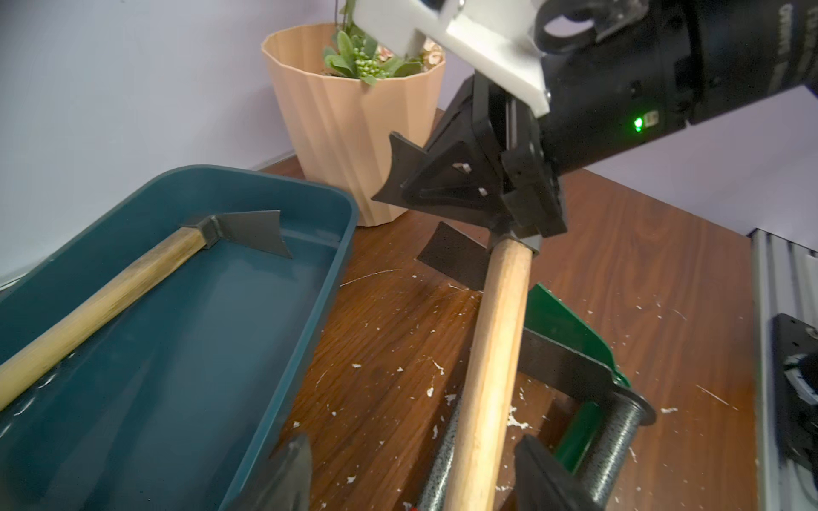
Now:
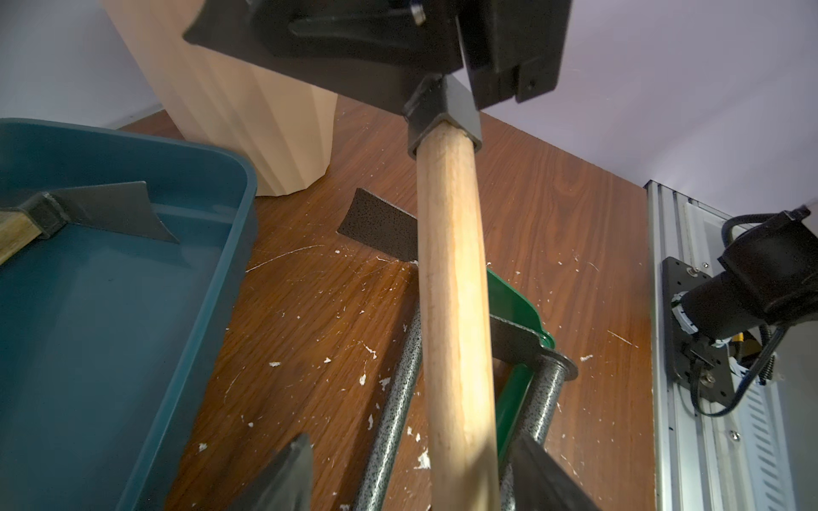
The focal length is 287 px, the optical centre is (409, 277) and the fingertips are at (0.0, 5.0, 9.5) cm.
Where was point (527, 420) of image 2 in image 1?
[596, 456]
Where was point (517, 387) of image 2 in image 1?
[586, 425]
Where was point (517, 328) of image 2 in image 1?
[588, 361]
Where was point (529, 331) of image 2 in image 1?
[602, 365]
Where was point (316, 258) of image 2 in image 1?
[396, 280]
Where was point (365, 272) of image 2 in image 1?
[437, 296]
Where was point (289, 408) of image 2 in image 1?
[366, 405]
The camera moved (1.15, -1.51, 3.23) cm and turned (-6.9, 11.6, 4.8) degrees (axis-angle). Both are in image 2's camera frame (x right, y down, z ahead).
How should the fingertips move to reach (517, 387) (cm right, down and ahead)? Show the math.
Match in image 1: (586, 425)
Lens distortion: small, but non-square pixels can throw off triangulation
Depth by eye ~ 25.0 cm
Right of the camera ~ 9.4 cm
Down from the camera ~ 8.9 cm
From the fingertips = (right, down, depth) - fingertips = (9.4, 8.9, 25.0) - (0.0, 5.0, 9.5) = (9.4, 3.9, 15.5) cm
Between the fingers? no
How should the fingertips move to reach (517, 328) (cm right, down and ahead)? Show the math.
Match in image 1: (588, 361)
Lens distortion: small, but non-square pixels can throw off triangulation
Depth by eye ~ 22.4 cm
Right of the camera ~ 8.4 cm
Down from the camera ~ 3.7 cm
From the fingertips = (right, down, depth) - fingertips = (8.4, 3.7, 22.4) - (0.0, 5.0, 9.5) = (8.4, -1.3, 12.9) cm
Between the fingers? no
